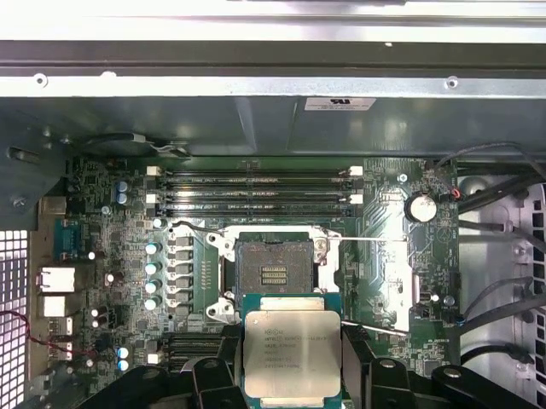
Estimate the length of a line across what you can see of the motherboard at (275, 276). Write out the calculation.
Real span ≈ 30.1 cm
Opposite edges: (42, 276), (458, 276)
Apparent span = 458 - 42 = 416 px
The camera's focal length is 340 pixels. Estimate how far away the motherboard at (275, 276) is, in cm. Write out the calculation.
Distance = focal length × real span / apparent span = 340 × 30.1 / 416 = 24.6 cm
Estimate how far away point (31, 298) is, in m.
0.224
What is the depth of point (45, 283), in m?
0.229
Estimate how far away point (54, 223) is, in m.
0.245
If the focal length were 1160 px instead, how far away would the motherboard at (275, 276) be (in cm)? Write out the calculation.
Distance = focal length × real span / apparent span = 1160 × 30.1 / 416 = 83.9 cm
